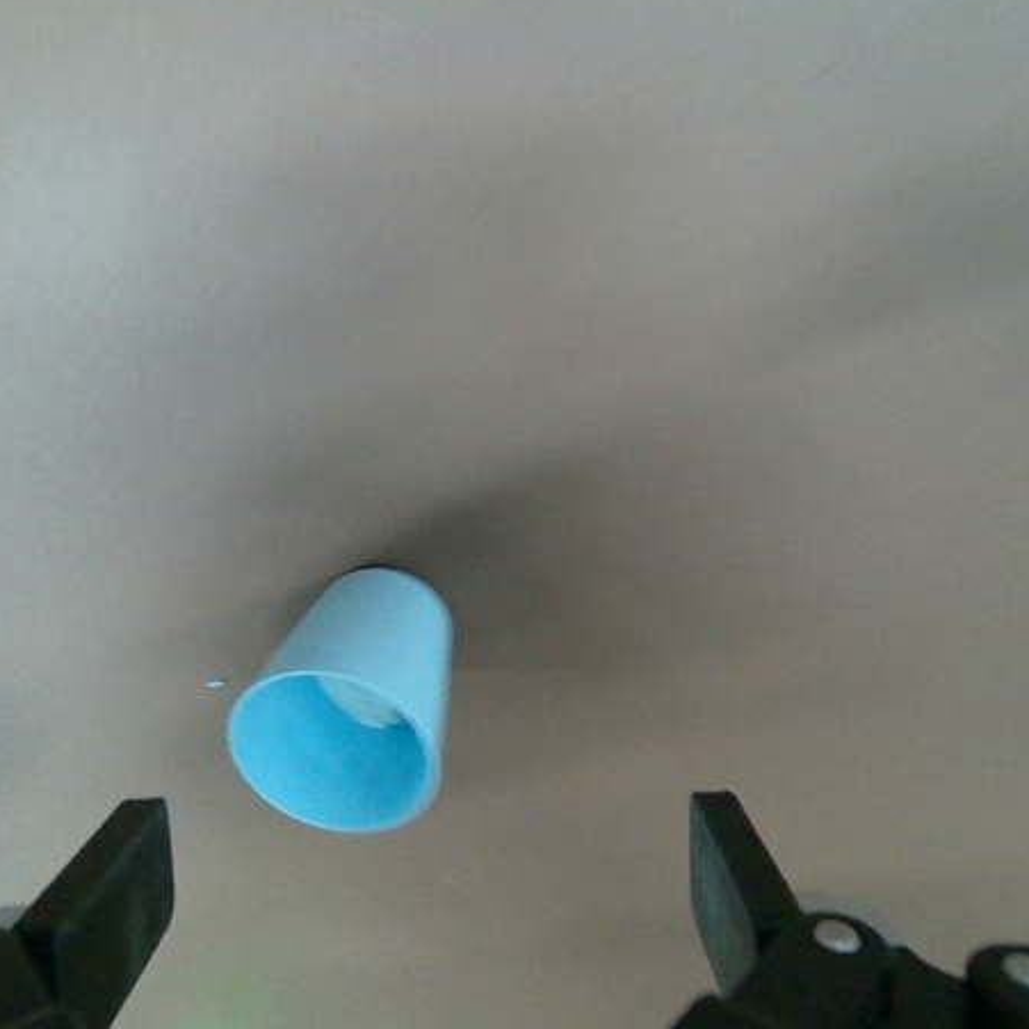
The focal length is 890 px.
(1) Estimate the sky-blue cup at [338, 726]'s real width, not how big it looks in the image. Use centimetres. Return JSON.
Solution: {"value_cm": 7.0}
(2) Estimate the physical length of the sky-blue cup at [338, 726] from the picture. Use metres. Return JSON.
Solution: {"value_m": 0.099}
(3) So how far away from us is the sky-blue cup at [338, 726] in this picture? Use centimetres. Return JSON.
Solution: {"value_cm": 35.9}
